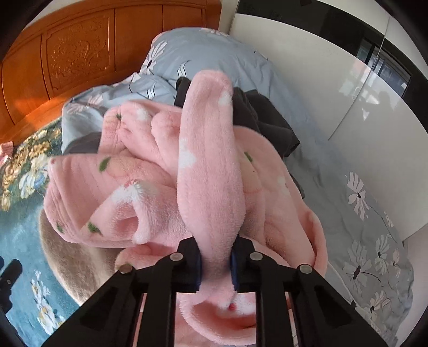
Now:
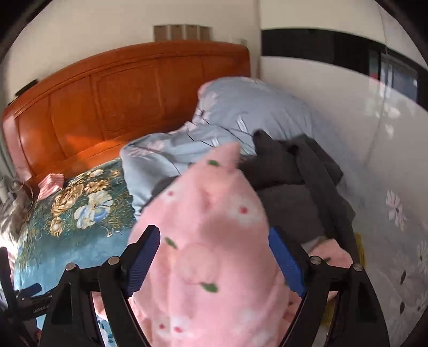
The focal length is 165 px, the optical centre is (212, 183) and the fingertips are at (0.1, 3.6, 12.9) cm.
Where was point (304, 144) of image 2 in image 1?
[238, 93]
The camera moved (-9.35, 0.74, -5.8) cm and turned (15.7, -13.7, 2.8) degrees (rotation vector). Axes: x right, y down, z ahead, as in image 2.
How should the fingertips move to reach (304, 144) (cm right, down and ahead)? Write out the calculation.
In image 1: (238, 93)
Lens distortion: too large to triangulate
Depth by eye ≈ 27.9 cm
Right of the camera ≈ 18.0 cm
Down from the camera ≈ -7.7 cm
Offset = (right, down, depth) − fingertips = (18.0, -7.7, 27.9) − (0.1, 3.6, 12.9) = (17.9, -11.3, 15.0) cm
If I closed now, would that point be between the fingertips? no
